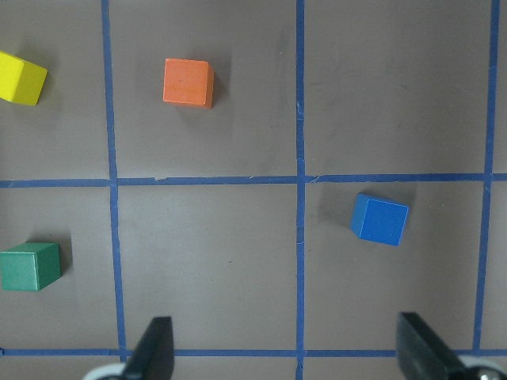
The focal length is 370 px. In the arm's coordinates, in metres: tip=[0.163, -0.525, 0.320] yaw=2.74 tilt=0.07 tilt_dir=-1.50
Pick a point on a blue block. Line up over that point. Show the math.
Blue block: at (379, 218)
Going straight down, the gripper lands at: (272, 221)
Offset right in the picture ≈ 0.122 m
Offset up in the picture ≈ 0.009 m
Picture right, in the arm's axes = (cos(yaw), sin(yaw)) = (cos(2.74), sin(2.74)) = (-0.920, 0.391)
Picture up, in the arm's axes = (-sin(yaw), cos(yaw)) = (-0.391, -0.920)
Move = offset right · picture right + offset up · picture up = 0.122 · (-0.920, 0.391) + 0.009 · (-0.391, -0.920) = (-0.116, 0.039) m
Goal = tip + move = (0.163, -0.525) + (-0.116, 0.039) = (0.047, -0.486) m
Length of the move = √((-0.116)² + 0.039²) = 0.122 m
Already lined up (within 0.02 m)? 0.122 ≥ 0.02, so no
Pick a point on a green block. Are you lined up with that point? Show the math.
Green block: at (30, 264)
Going straight down, the gripper lands at: (272, 221)
Offset right in the picture ≈ -0.297 m
Offset up in the picture ≈ -0.042 m
Picture right, in the arm's axes = (cos(yaw), sin(yaw)) = (cos(2.74), sin(2.74)) = (-0.920, 0.391)
Picture up, in the arm's axes = (-sin(yaw), cos(yaw)) = (-0.391, -0.920)
Move = offset right · picture right + offset up · picture up = -0.297 · (-0.920, 0.391) + (-0.042) · (-0.391, -0.920) = (0.290, -0.077) m
Goal = tip + move = (0.163, -0.525) + (0.290, -0.077) = (0.453, -0.602) m
Length of the move = √(0.290² + (-0.077)²) = 0.300 m
Lined up (within 0.02 m)? 0.300 ≥ 0.02, so no
